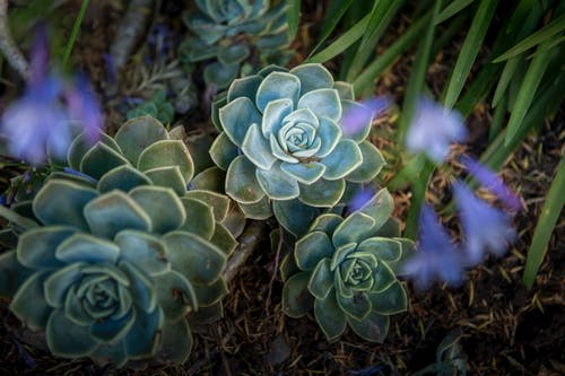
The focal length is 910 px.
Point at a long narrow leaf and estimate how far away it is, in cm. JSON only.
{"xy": [528, 90], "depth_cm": 74.9}
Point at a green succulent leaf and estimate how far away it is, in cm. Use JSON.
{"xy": [115, 215], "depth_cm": 61.2}
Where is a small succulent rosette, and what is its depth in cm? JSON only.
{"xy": [292, 140], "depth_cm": 69.3}
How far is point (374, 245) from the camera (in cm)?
70.7
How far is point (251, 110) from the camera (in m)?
0.699
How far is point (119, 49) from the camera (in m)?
0.889
